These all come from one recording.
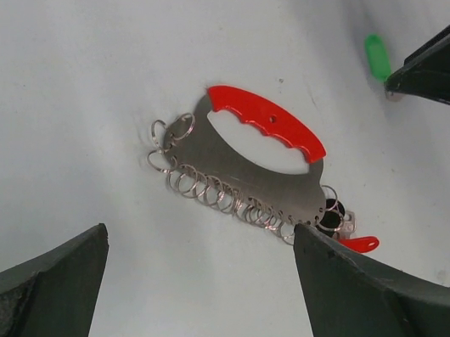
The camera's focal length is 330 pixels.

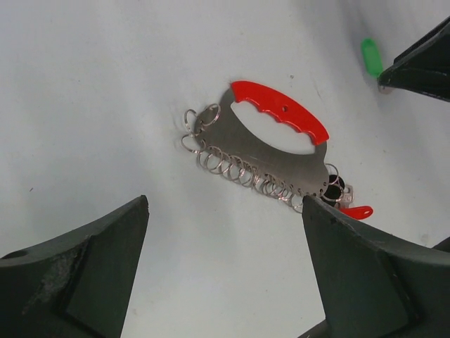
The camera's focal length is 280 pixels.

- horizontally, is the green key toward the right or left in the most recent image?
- right
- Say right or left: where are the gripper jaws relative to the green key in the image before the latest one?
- left
